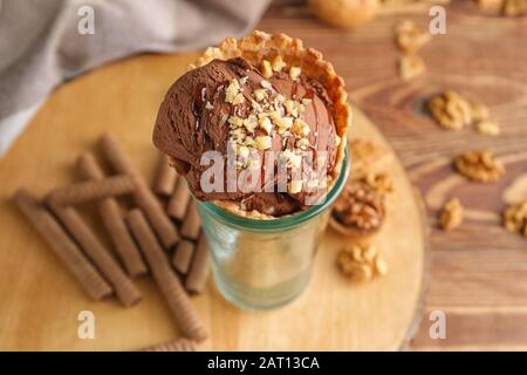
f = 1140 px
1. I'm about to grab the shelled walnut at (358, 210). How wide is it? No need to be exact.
Best guess: 3 centimetres.
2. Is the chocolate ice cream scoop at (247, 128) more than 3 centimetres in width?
yes
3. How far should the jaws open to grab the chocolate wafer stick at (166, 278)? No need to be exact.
Maybe 1 centimetre.
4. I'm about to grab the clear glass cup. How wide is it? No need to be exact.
Around 8 centimetres across.
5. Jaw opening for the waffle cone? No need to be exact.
Something like 8 centimetres.
